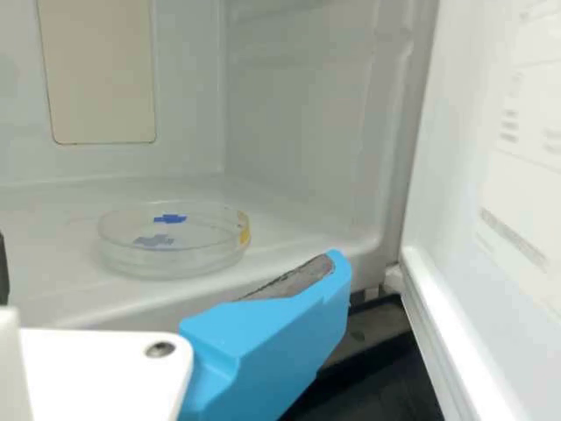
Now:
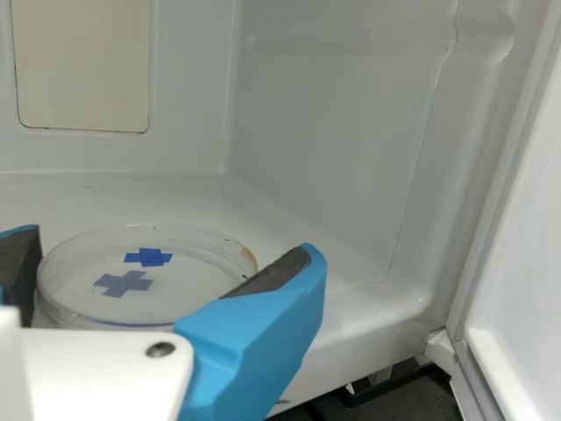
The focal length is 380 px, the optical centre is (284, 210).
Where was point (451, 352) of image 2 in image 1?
[401, 276]
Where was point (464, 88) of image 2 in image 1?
[387, 79]
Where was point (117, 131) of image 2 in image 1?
[131, 142]
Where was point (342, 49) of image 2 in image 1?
[304, 58]
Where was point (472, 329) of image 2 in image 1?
[403, 248]
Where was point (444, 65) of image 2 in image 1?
[373, 64]
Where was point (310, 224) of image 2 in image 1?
[294, 201]
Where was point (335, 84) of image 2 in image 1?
[302, 86]
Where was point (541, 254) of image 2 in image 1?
[435, 186]
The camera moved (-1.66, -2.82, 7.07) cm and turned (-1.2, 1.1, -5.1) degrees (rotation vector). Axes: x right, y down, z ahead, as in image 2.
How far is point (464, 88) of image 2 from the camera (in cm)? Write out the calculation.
Same point in image 1: (387, 79)
Lens distortion: small
With the camera's turn undone = (387, 79) rotated by (1.2, -1.1, 5.1) degrees = (392, 80)
Disparity in x = 392 − 464 = -72 px
Pixels from centre = 392 − 284 = 108 px
Depth = (focal length × move right − pixels from centre × move ahead) ÷ disparity = (380 × (-1.66) − 108 × 7.07) ÷ (-72) = (-630.8 − 763.56) ÷ (-72) = -1394.36 ÷ (-72) = 19.4 cm
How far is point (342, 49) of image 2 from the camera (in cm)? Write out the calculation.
Same point in image 1: (304, 58)
Lens distortion: small
With the camera's turn undone = (304, 58) rotated by (1.2, -1.1, 5.1) degrees = (311, 51)
Disparity in x = 311 − 342 = -31 px
Pixels from centre = 311 − 284 = 27 px
Depth = (focal length × move right − pixels from centre × move ahead) ÷ disparity = (380 × (-1.66) − 27 × 7.07) ÷ (-31) = (-630.8 − 190.89) ÷ (-31) = -821.69 ÷ (-31) = 26.5 cm
